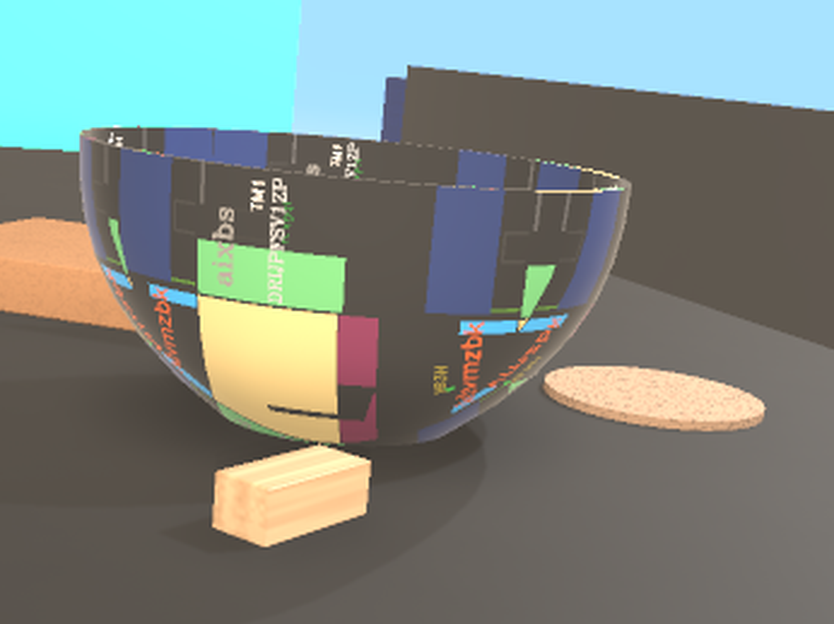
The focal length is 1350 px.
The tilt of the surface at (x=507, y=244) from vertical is 8 degrees.
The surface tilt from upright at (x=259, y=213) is 4 degrees.
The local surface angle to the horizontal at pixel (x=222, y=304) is 66 degrees.
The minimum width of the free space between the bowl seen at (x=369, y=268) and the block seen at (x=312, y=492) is 0.03 m.
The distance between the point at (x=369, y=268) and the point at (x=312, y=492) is 0.07 m.
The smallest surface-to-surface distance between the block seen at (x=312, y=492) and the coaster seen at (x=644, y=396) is 0.18 m.
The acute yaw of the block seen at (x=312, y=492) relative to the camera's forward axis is 35 degrees.
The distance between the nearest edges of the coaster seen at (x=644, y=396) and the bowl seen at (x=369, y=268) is 0.04 m.
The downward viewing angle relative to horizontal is 10 degrees.
